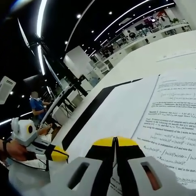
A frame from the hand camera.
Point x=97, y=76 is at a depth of 397 cm.
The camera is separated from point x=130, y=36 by 403 cm.
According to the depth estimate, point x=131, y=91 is 22 cm from the camera.
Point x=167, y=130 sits 8 cm from the camera.
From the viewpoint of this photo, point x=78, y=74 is 452 cm away.
